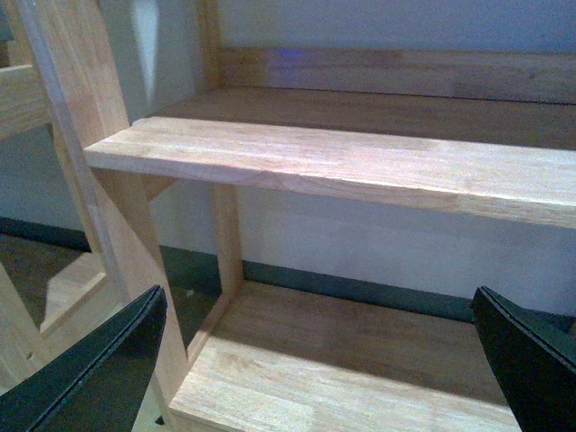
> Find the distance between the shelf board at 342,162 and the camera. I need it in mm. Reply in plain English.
The estimated depth of the shelf board at 342,162 from the camera is 288 mm.
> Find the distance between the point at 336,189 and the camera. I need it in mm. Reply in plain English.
The estimated depth of the point at 336,189 from the camera is 268 mm.
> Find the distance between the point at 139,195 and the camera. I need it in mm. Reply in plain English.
The estimated depth of the point at 139,195 from the camera is 395 mm.
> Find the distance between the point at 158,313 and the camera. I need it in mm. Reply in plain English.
The estimated depth of the point at 158,313 from the camera is 93 mm.
